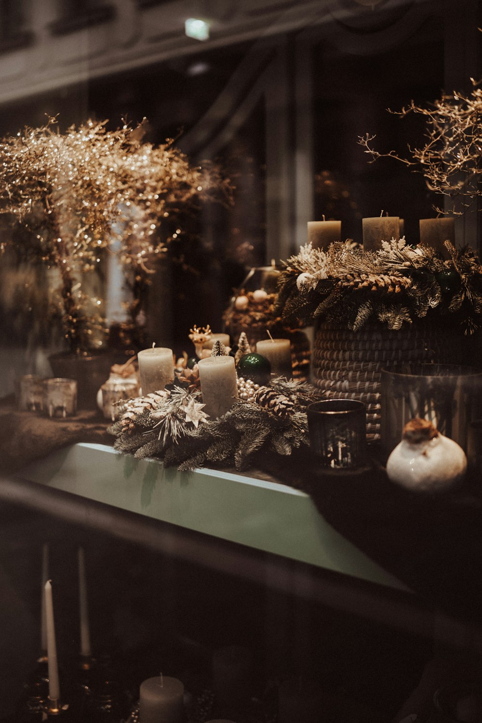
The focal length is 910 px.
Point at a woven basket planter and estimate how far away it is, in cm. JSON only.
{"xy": [368, 359], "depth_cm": 161.3}
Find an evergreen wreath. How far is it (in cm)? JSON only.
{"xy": [218, 436], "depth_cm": 162.5}
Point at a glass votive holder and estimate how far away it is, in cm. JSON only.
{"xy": [338, 432], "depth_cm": 145.9}
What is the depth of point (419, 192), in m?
1.773
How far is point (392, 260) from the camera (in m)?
1.586
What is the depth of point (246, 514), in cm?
154.1
